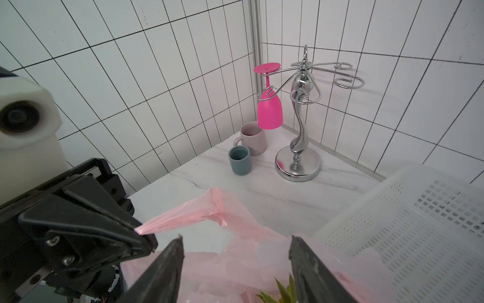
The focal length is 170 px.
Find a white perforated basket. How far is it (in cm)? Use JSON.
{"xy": [417, 218], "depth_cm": 40.1}
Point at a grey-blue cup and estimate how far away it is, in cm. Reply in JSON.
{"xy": [239, 154], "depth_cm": 60.5}
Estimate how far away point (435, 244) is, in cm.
36.1
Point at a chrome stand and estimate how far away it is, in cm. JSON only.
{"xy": [298, 161], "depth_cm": 56.6}
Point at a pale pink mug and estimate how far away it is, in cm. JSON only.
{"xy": [252, 134], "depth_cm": 67.0}
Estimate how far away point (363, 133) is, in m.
0.504
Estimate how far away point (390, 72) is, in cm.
39.1
